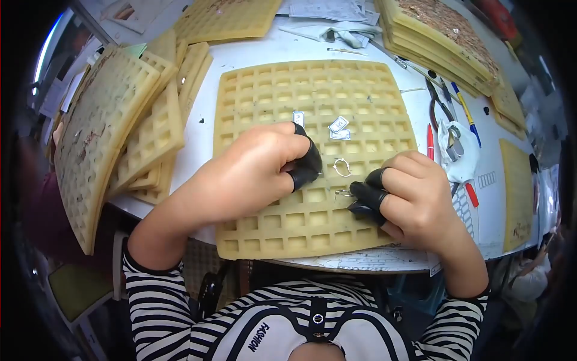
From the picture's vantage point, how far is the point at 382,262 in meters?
0.196

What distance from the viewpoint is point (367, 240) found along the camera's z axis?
0.185 meters

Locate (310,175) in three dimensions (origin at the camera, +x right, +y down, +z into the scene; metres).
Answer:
(0.019, -0.006, 0.181)

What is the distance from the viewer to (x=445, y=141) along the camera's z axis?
20.9 centimetres

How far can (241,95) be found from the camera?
221 mm

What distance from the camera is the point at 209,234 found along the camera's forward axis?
0.212 metres

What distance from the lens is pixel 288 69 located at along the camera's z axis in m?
0.226

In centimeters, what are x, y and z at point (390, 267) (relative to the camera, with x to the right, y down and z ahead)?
(12.6, 11.0, 19.4)

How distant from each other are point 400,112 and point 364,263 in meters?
0.208

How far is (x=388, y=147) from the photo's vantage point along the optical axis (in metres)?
0.209

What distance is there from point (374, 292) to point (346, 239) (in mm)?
437

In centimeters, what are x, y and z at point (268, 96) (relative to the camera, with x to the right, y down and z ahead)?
(-3.0, -11.0, 21.9)

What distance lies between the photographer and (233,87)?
224mm

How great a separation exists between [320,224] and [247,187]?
10.1cm

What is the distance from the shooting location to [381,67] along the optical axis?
0.221 m

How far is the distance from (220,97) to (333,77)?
15.9cm
